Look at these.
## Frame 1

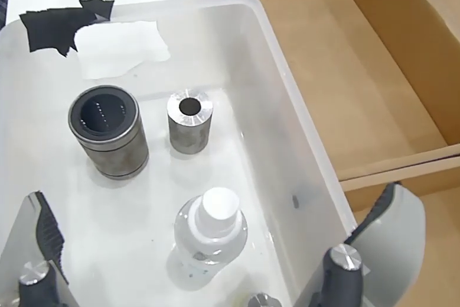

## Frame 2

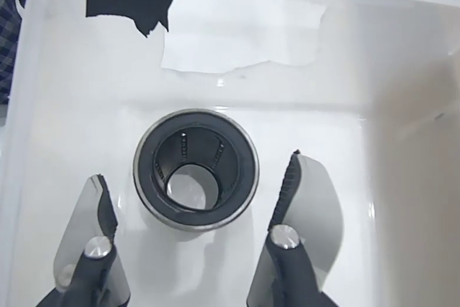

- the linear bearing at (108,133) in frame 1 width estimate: 4.8 cm
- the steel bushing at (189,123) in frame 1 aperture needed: 3.5 cm
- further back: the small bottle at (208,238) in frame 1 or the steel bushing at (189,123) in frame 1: the steel bushing
